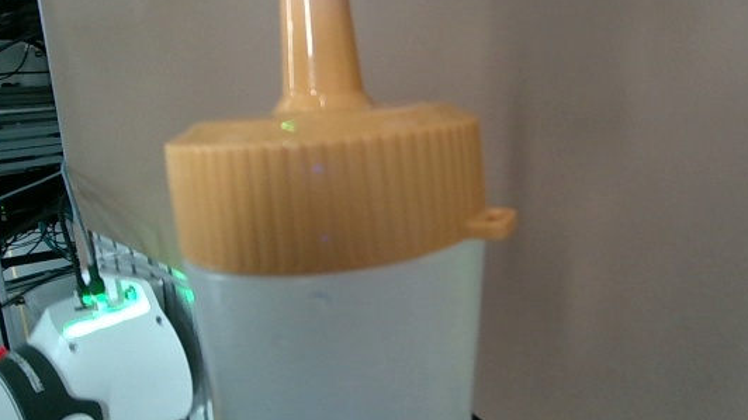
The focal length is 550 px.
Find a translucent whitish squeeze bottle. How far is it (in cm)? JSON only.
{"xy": [335, 218], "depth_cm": 9.4}
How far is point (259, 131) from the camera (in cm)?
9.5
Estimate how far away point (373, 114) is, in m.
0.099
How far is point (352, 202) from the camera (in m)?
0.093
